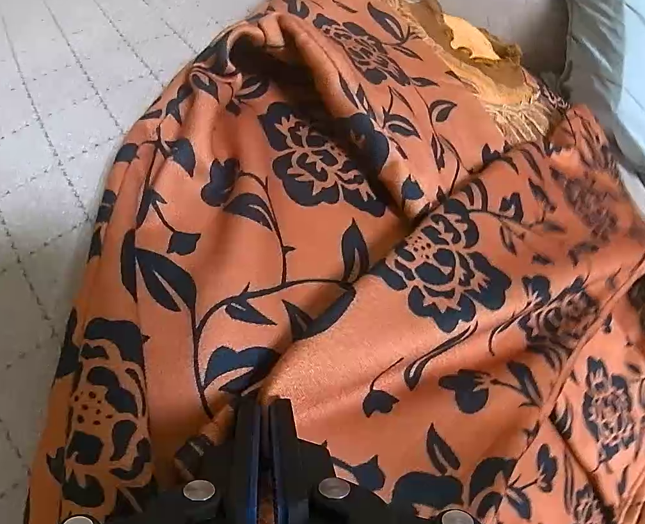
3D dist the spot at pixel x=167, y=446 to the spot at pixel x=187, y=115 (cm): 13
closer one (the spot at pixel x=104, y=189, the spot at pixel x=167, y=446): spot at pixel x=167, y=446
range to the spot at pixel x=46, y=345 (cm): 11
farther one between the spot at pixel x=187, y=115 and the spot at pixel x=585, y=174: spot at pixel x=585, y=174
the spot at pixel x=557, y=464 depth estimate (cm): 17
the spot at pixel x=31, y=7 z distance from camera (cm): 18
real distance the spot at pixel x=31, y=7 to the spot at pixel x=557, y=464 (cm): 44
